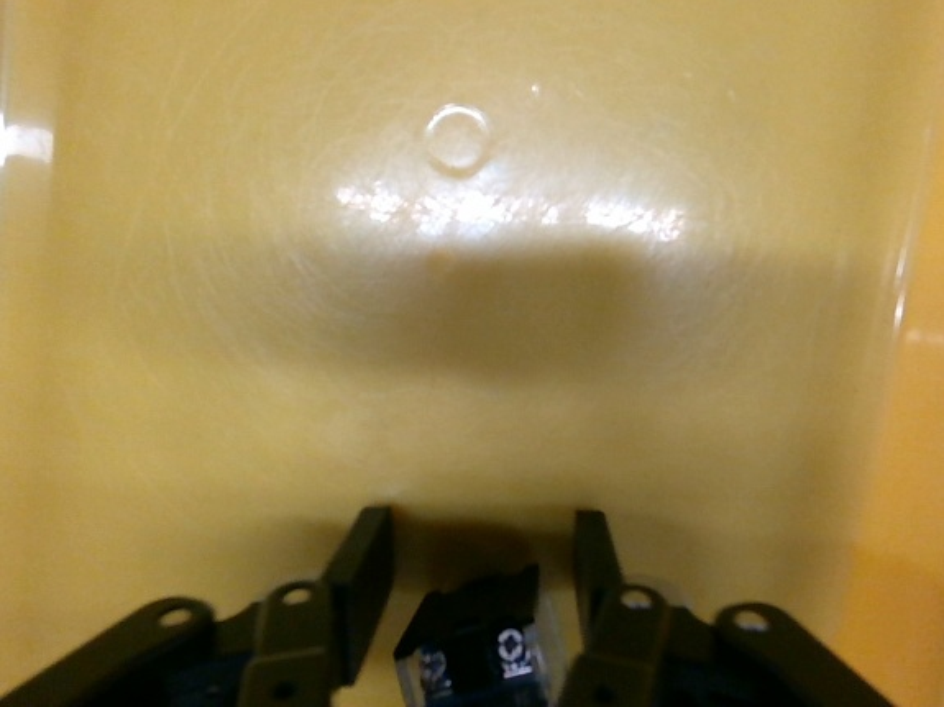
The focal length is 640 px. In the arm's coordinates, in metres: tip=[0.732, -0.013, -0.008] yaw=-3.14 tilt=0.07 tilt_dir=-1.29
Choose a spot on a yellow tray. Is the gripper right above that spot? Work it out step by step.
Yellow tray: at (486, 227)
Going straight down, the gripper lands at: (487, 546)
Gap right in the image: about 0.002 m
Gap up in the image: about 0.081 m
Image right, in the arm's axes = (cos(yaw), sin(yaw)) = (cos(-3.14), sin(-3.14)) = (-1.000, -0.002)
Image up, in the arm's axes = (-sin(yaw), cos(yaw)) = (0.002, -1.000)
Move = gap right * image right + gap up * image up = 0.002 * (-1.000, -0.002) + 0.081 * (0.002, -1.000) = (-0.002, -0.081) m
Target = tip + move = (0.732, -0.013) + (-0.002, -0.081) = (0.730, -0.094) m
Length of the move = sqrt((-0.002)^2 + (-0.081)^2) = 0.081 m
Lined up (within 0.02 m)? 0.081 >= 0.02, so no
